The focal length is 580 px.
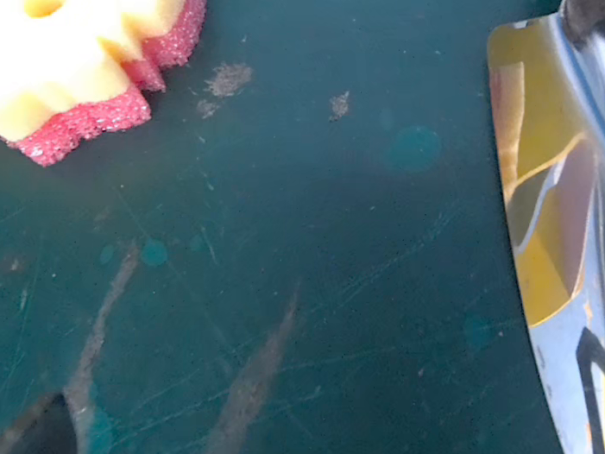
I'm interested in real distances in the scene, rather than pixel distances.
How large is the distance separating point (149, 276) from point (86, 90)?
5.8 cm

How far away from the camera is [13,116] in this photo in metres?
0.180

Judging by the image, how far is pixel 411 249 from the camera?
0.180m

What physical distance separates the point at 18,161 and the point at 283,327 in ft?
0.353

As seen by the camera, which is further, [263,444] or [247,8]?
[247,8]

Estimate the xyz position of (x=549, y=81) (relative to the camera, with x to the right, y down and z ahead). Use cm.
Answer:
(7.8, -4.3, 17.4)

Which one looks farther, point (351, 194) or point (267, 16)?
point (267, 16)

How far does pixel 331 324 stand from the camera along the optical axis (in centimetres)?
17.8

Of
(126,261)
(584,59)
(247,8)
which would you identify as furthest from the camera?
(247,8)

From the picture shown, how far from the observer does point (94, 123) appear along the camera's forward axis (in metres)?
0.198

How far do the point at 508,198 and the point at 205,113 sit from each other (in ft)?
0.343

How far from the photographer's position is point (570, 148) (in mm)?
167

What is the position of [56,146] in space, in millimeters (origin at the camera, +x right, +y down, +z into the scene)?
(-81, -27, 198)

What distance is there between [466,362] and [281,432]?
0.053m

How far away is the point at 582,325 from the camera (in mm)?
163

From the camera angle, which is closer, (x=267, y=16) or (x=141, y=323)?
(x=141, y=323)

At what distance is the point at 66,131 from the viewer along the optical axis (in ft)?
0.640

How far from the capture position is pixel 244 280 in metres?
0.185

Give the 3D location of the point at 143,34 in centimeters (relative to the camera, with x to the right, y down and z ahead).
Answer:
(-5.1, -5.9, 18.5)

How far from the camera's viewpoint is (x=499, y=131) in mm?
183

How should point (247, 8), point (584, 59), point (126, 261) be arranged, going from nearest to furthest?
1. point (584, 59)
2. point (126, 261)
3. point (247, 8)

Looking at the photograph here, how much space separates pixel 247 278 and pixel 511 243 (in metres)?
0.080

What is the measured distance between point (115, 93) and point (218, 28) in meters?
0.048
